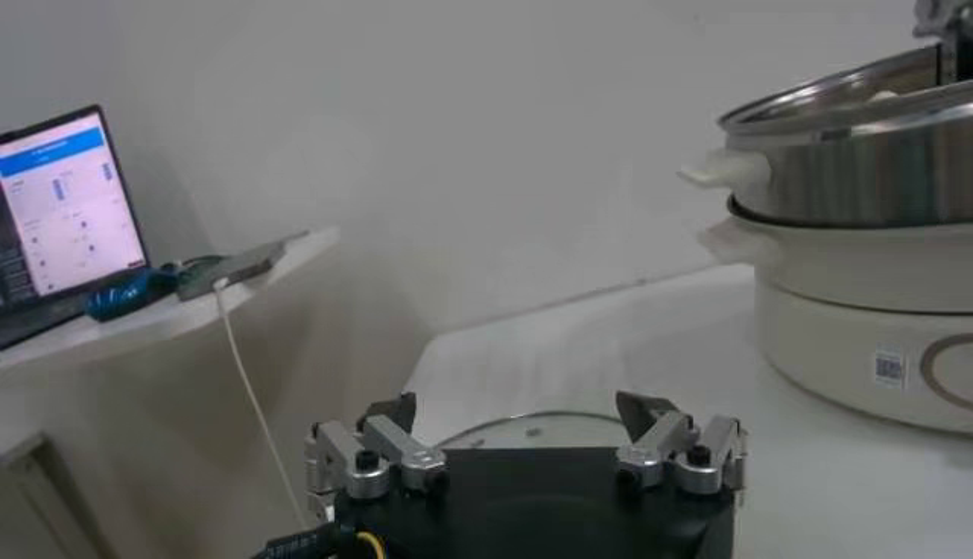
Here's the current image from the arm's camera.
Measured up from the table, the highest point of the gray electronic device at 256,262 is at 8.4 inches.
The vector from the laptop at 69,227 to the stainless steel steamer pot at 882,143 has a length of 36.4 inches.
